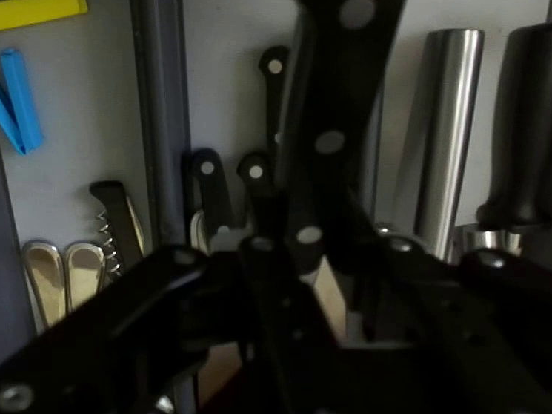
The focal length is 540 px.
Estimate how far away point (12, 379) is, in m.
0.086
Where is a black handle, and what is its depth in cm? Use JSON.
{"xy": [535, 69], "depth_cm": 27.4}
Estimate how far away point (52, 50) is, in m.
0.292
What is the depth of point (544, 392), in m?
0.075
